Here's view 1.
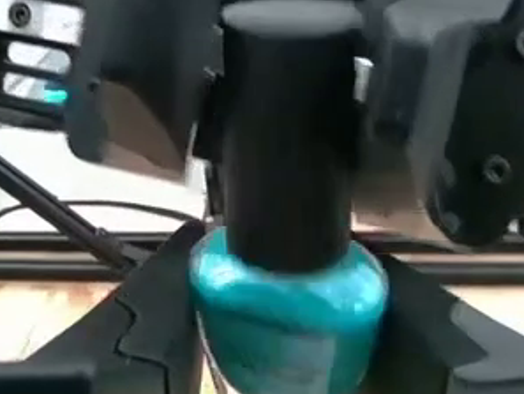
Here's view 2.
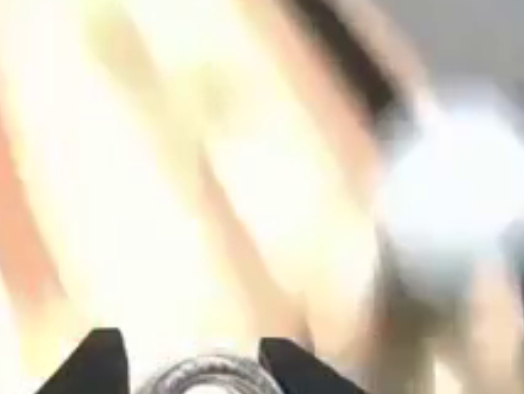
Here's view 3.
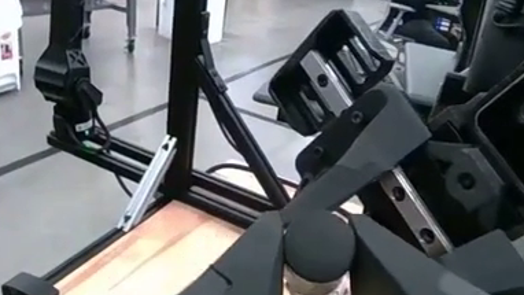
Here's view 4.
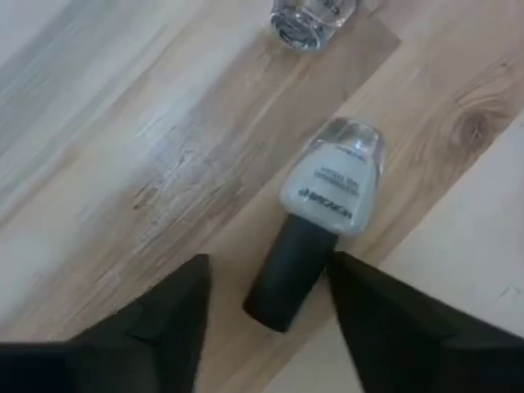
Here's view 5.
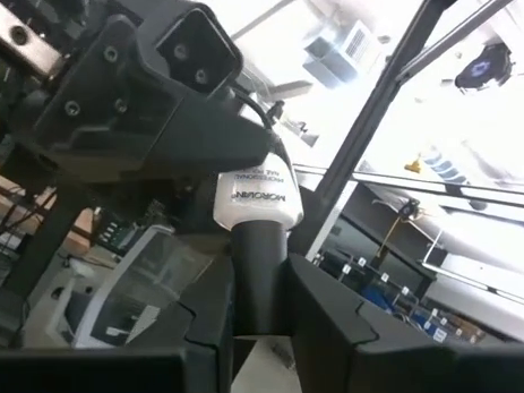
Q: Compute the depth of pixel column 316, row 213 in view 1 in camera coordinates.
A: 77 mm from the camera.
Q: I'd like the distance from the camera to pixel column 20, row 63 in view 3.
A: Its depth is about 3041 mm.
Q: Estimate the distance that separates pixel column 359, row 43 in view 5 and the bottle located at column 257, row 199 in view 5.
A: About 3328 mm apart.
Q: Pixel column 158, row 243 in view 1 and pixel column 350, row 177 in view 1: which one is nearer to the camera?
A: It's pixel column 350, row 177 in view 1.
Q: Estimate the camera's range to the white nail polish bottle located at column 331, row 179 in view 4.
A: Roughly 95 mm.
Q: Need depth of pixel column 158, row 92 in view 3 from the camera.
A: Pixel column 158, row 92 in view 3 sits about 3389 mm away.
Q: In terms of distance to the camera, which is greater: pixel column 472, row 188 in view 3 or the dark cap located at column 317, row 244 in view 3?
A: Looks like pixel column 472, row 188 in view 3.
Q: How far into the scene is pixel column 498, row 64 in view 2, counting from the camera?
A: That's 1764 mm.
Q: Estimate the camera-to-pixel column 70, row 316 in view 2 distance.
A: It's roughly 383 mm from the lens.
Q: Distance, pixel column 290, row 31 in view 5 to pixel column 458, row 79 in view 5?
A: They're about 1691 mm apart.
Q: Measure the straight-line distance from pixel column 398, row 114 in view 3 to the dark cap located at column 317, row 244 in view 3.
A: roughly 88 mm
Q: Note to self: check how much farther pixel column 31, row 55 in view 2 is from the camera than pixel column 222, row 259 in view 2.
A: The gap is 67 mm.
